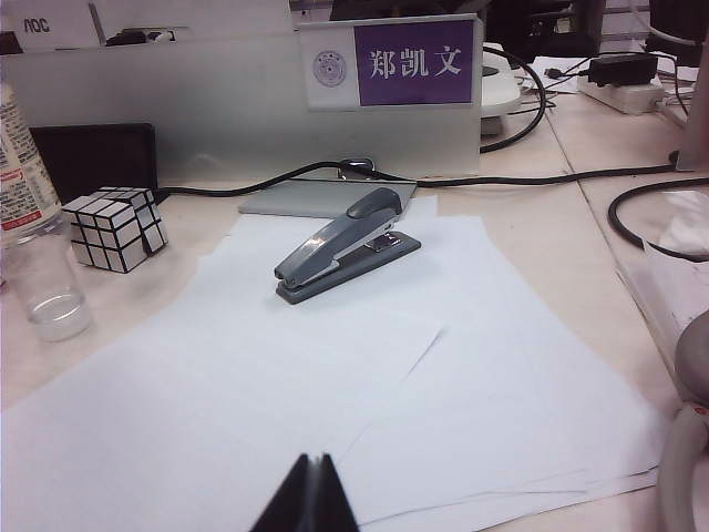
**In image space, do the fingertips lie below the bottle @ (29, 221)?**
yes

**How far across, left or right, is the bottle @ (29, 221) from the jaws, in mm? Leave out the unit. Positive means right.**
-211

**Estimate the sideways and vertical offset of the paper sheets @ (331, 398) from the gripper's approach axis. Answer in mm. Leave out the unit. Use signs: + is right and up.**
[-12, -148]

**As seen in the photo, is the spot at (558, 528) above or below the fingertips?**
below

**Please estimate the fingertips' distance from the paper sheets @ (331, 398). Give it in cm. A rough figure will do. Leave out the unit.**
22

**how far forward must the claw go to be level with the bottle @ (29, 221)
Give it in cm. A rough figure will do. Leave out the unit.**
23

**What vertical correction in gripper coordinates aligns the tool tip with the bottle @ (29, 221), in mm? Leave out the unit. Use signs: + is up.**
-66

